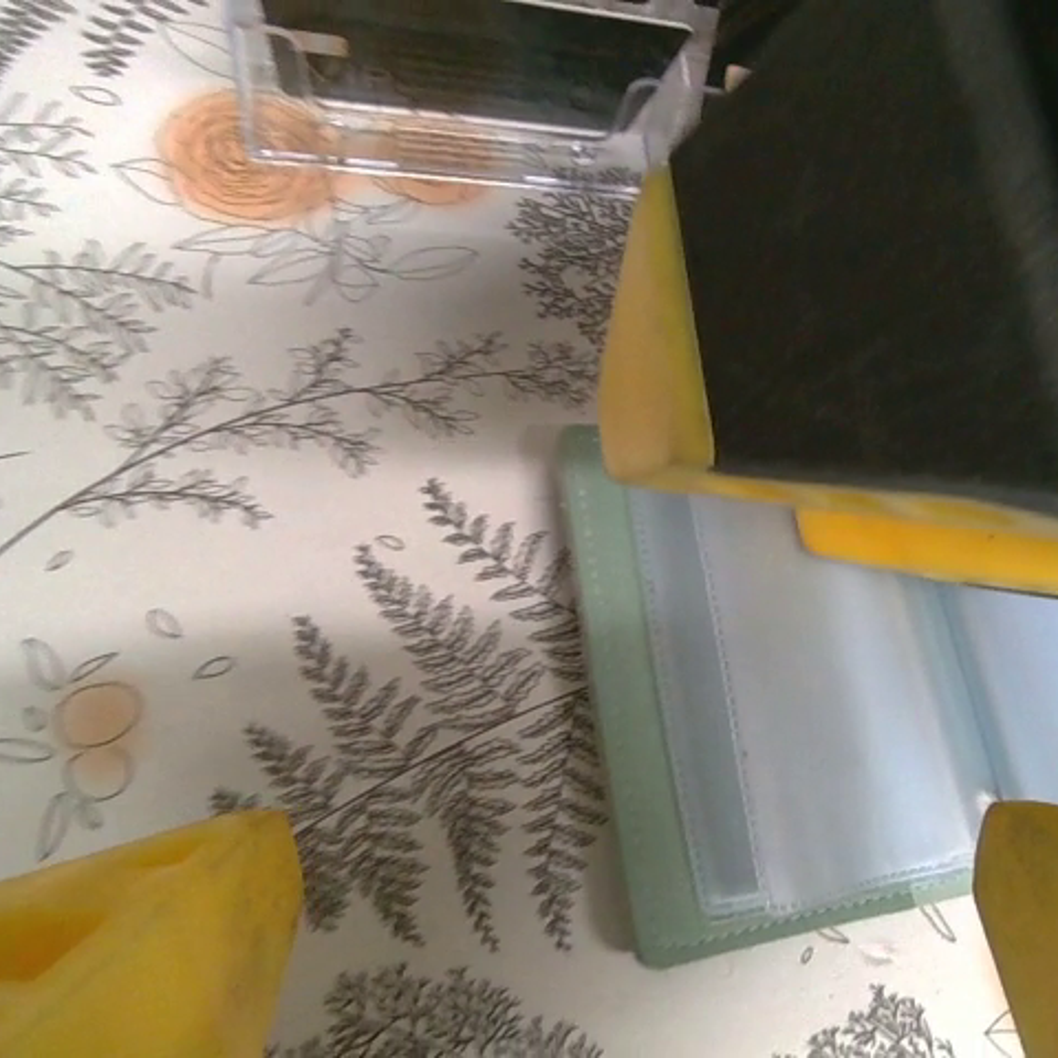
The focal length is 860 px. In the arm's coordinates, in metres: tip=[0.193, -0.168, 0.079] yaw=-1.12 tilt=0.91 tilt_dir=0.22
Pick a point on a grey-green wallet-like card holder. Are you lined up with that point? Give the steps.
Grey-green wallet-like card holder: pixel (818, 721)
Spot straight below the gripper: (532, 875)
Offset right in the picture ≈ 0.059 m
Offset up in the picture ≈ 0.029 m
Picture right, in the arm's axes = (cos(yaw), sin(yaw)) = (cos(-1.12), sin(-1.12)) = (0.436, -0.900)
Picture up, in the arm's axes = (-sin(yaw), cos(yaw)) = (0.900, 0.436)
Move = offset right * picture right + offset up * picture up = 0.059 * (0.436, -0.900) + 0.029 * (0.900, 0.436) = (0.052, -0.040) m
New position = tip + move = (0.193, -0.168) + (0.052, -0.040) = (0.245, -0.208) m
Distance to move = sqrt(0.052^2 + (-0.040)^2) = 0.066 m
Lined up (within 0.02 m)? 0.066 >= 0.02, so no
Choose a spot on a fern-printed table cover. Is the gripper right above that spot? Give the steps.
Fern-printed table cover: pixel (241, 408)
Spot straight below the gripper: (532, 875)
Offset right in the picture ≈ -0.063 m
Offset up in the picture ≈ 0.087 m
Picture right, in the arm's axes = (cos(yaw), sin(yaw)) = (cos(-1.12), sin(-1.12)) = (0.436, -0.900)
Picture up, in the arm's axes = (-sin(yaw), cos(yaw)) = (0.900, 0.436)
Move = offset right * picture right + offset up * picture up = -0.063 * (0.436, -0.900) + 0.087 * (0.900, 0.436) = (0.051, 0.095) m
New position = tip + move = (0.193, -0.168) + (0.051, 0.095) = (0.244, -0.073) m
Distance to move = sqrt(0.051^2 + 0.095^2) = 0.108 m
Lined up (within 0.02 m)? 0.108 >= 0.02, so no
